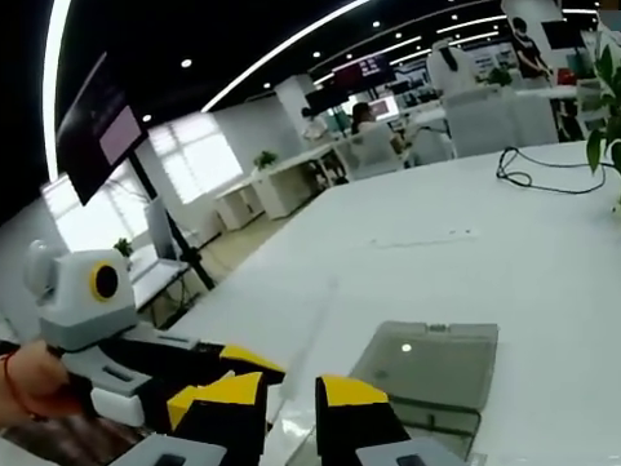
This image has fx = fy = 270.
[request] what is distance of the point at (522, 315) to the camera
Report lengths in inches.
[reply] 10.7in.
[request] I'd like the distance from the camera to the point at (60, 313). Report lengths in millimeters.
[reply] 110mm.
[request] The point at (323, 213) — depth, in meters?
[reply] 1.044m.
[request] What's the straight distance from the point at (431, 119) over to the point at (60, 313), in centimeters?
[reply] 289.0cm.
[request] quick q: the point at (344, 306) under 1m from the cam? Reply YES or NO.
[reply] YES.
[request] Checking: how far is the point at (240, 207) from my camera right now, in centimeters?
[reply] 507.3cm.
